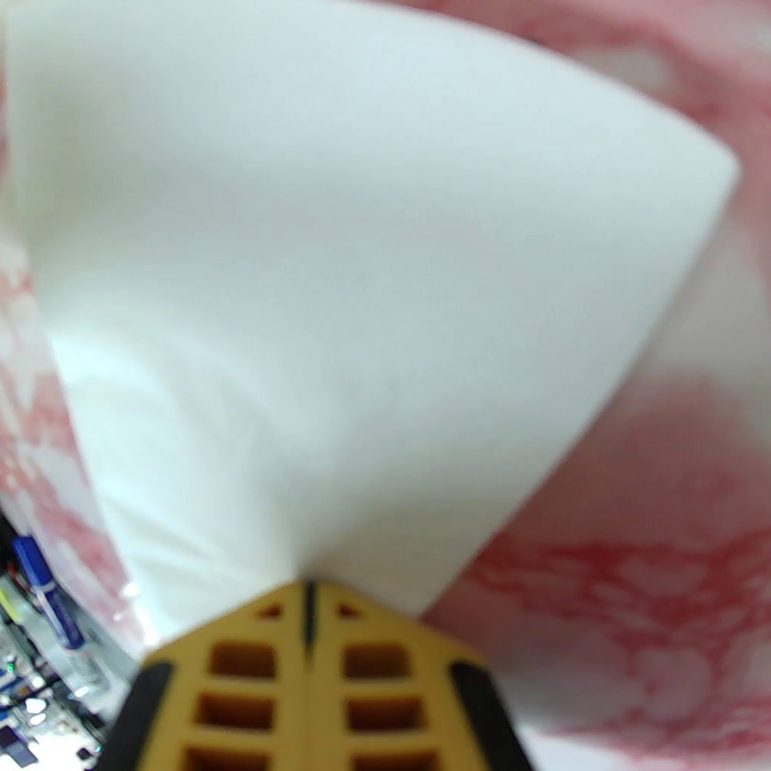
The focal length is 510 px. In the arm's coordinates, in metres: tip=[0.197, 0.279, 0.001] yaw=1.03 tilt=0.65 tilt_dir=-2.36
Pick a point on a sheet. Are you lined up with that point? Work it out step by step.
Sheet: pixel (342, 279)
Spot straight below the gripper: (329, 609)
Offset right in the image ≈ 0.004 m
Offset up in the image ≈ 0.064 m
Image right, in the arm's axes = (cos(yaw), sin(yaw)) = (cos(1.03), sin(1.03)) = (0.515, 0.857)
Image up, in the arm's axes = (-sin(yaw), cos(yaw)) = (-0.857, 0.515)
Move = offset right × image right + offset up × image up = 0.004 × (0.515, 0.857) + 0.064 × (-0.857, 0.515) = (-0.053, 0.036) m
New position = tip + move = (0.197, 0.279) + (-0.053, 0.036) = (0.144, 0.315) m
Length of the move = √((-0.053)² + 0.036²) = 0.064 m
Lined up (within 0.02 m)? 0.064 ≥ 0.02, so no
